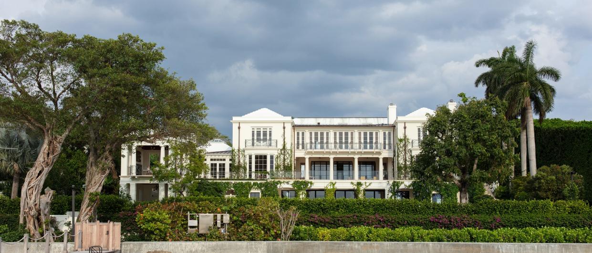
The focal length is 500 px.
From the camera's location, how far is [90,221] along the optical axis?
937 inches

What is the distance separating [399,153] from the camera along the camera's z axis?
4469 cm

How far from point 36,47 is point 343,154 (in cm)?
3070

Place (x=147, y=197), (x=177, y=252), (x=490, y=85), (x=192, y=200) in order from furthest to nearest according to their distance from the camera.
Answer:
(x=147, y=197)
(x=490, y=85)
(x=192, y=200)
(x=177, y=252)

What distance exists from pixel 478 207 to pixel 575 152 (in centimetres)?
1362

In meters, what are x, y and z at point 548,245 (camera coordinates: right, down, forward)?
(9.09, 4.26, 18.03)

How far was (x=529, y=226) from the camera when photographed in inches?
867

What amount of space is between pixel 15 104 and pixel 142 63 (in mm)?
5179

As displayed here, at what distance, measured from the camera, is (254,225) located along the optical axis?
18.8m

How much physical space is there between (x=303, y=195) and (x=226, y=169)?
30.8 ft

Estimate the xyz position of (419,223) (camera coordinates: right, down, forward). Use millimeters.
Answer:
(5630, 4440, 22953)

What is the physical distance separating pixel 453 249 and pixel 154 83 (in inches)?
555

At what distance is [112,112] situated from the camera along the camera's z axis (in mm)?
22141

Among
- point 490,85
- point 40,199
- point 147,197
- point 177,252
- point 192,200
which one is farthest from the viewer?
point 147,197

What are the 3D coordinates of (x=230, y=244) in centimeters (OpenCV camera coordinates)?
(-232, 414, 1769)

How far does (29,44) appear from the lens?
2030 centimetres

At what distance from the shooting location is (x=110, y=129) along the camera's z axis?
2286 cm

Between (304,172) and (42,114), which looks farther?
(304,172)

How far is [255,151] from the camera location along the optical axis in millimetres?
45000

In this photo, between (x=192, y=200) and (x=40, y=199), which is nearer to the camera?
(x=40, y=199)

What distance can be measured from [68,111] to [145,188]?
1068 inches

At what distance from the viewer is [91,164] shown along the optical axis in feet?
78.4

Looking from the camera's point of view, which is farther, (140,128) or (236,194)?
(236,194)
